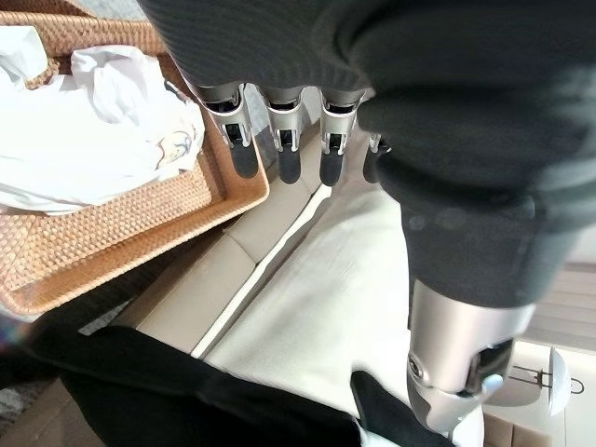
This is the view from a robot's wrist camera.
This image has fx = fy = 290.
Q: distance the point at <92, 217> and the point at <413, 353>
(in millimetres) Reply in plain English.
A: The distance of the point at <92, 217> from the point at <413, 353> is about 474 mm.
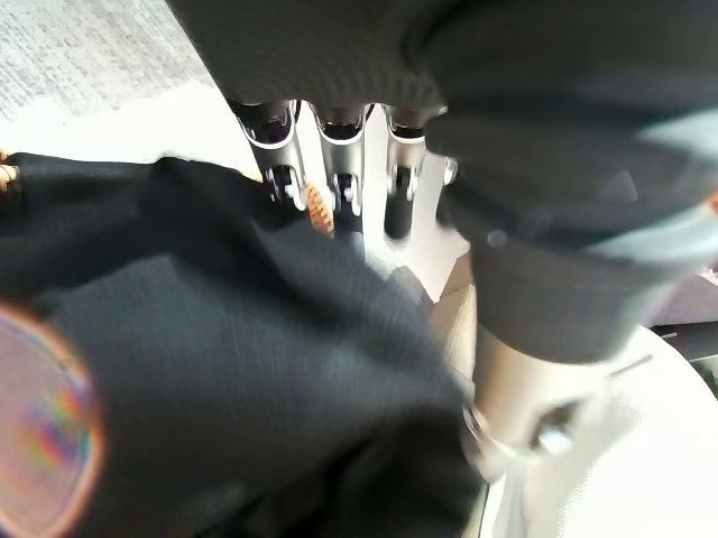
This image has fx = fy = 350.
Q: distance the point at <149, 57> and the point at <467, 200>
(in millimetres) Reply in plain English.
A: The distance of the point at <149, 57> from the point at <467, 200> is about 734 mm.
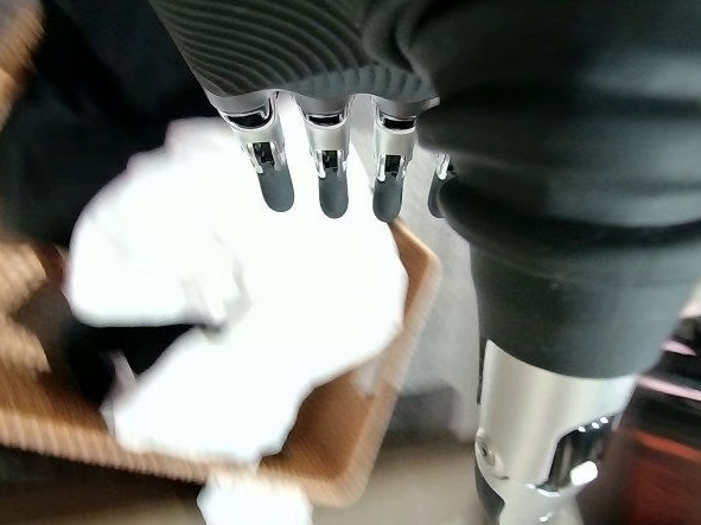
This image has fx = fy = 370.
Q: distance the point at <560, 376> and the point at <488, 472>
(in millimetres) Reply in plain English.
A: The distance of the point at <560, 376> from the point at <488, 472> is about 35 mm.
